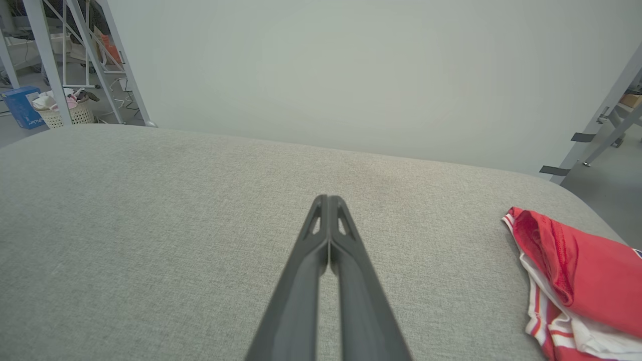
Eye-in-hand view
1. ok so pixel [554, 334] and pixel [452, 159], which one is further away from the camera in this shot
Pixel [452, 159]
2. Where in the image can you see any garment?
[587, 271]
